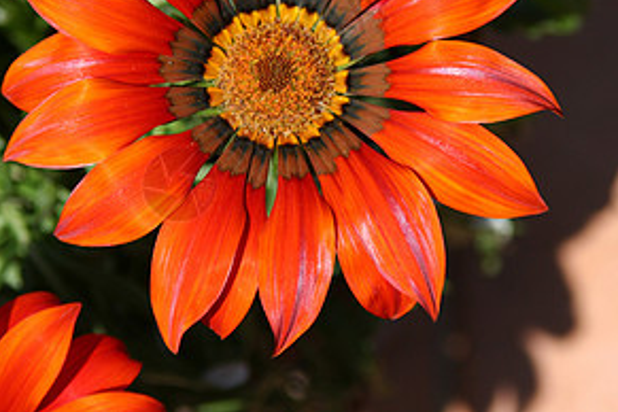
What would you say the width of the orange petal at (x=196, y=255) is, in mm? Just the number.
11
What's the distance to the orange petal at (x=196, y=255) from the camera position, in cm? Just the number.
20.0
